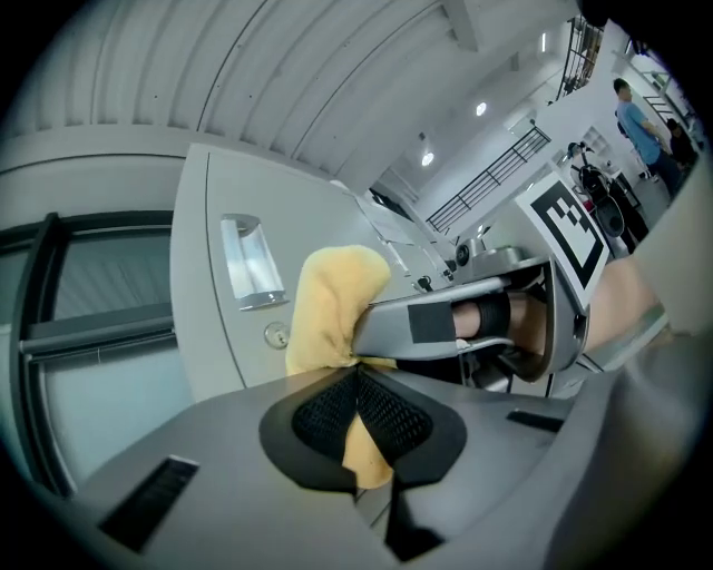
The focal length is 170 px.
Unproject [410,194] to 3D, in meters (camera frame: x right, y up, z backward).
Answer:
(2.100, 3.402, -5.877)

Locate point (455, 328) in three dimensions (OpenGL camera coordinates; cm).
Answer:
(4.9, -2.3, -7.5)

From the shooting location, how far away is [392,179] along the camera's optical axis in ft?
16.23

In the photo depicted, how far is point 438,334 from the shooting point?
77mm

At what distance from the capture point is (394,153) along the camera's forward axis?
1295 mm

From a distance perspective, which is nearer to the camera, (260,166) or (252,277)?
(252,277)

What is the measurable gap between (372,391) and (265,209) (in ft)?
0.73

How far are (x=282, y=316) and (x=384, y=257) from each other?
245mm

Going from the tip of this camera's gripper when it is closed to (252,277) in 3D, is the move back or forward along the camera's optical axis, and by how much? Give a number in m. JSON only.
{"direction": "forward", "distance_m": 0.024}

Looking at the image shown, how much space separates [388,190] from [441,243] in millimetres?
4382

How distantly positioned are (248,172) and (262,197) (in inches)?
2.68

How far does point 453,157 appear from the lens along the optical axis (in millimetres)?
4965

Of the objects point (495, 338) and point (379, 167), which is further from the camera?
point (379, 167)

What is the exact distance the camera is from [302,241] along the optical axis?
202 millimetres

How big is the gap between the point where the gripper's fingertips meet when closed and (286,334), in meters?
0.07

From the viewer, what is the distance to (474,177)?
4.87 meters

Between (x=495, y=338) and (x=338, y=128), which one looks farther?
(x=338, y=128)

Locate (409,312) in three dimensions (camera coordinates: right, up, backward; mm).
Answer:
(27, -15, -83)

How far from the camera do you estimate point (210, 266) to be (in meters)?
0.11

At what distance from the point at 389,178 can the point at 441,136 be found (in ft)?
7.47

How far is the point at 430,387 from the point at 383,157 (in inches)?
68.41

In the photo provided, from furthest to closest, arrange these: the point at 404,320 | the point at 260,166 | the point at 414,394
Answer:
the point at 260,166 > the point at 404,320 > the point at 414,394

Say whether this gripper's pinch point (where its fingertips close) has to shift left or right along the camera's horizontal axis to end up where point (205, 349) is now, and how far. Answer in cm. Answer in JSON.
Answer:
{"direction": "left", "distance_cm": 10.5}

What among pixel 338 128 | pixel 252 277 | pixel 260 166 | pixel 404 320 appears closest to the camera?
pixel 404 320

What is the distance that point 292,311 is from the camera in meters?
0.14

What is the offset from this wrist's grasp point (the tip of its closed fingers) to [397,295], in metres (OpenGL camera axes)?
(0.061, 0.032, -0.168)

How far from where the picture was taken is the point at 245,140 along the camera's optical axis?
863 millimetres
